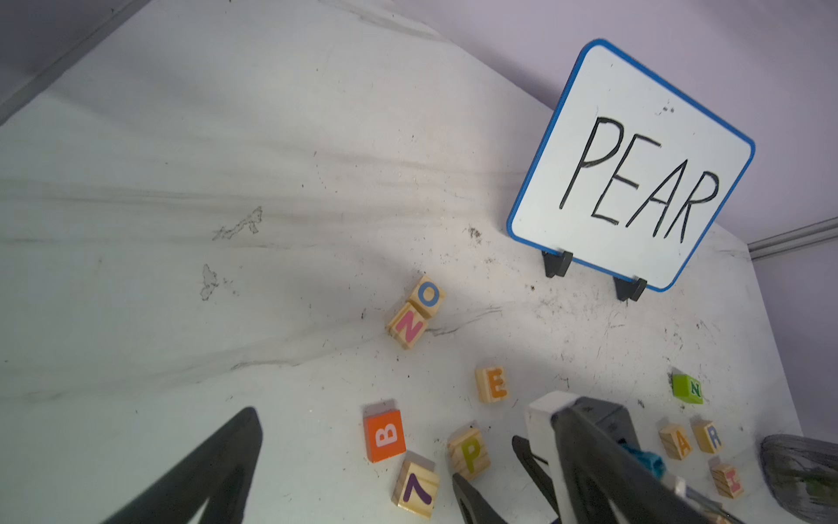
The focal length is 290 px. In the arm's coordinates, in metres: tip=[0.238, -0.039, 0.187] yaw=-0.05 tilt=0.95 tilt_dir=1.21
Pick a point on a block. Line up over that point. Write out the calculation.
Block: at (382, 426)
Spot straight below the gripper: (330, 408)
Gap right in the image ≈ 0.041 m
Gap up in the image ≈ -0.013 m
Image right, in the arm's axes = (cos(yaw), sin(yaw)) = (cos(-0.05), sin(-0.05)) = (0.999, -0.050)
Image up, in the arm's axes = (-sin(yaw), cos(yaw)) = (0.050, 0.999)
Move = gap right × image right + gap up × image up = 0.041 × (0.999, -0.050) + (-0.013) × (0.050, 0.999) = (0.040, -0.015) m
New position = tip + move = (0.238, -0.039) + (0.040, -0.015) = (0.278, -0.054) m
Length of the move = √(0.040² + (-0.015)²) = 0.043 m
Lined up before the move (within 0.02 m)? 0.043 ≥ 0.02, so no
